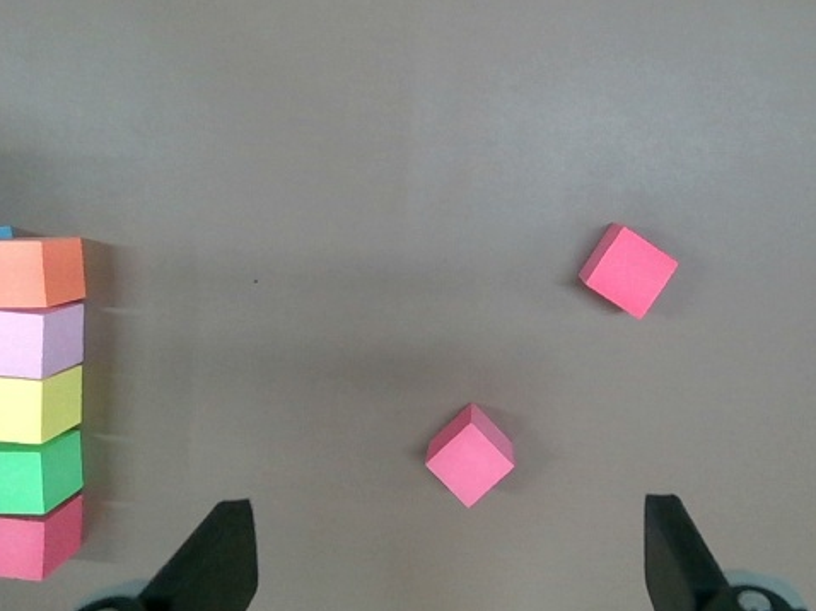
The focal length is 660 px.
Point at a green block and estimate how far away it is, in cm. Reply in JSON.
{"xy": [21, 478], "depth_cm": 60.6}
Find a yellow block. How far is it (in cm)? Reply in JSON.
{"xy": [17, 410], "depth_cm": 59.7}
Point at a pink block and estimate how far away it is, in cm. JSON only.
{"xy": [468, 458], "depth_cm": 60.3}
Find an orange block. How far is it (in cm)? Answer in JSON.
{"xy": [29, 273], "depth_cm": 58.2}
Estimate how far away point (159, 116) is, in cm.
62.8
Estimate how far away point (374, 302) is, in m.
0.648
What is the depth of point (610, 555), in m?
0.677
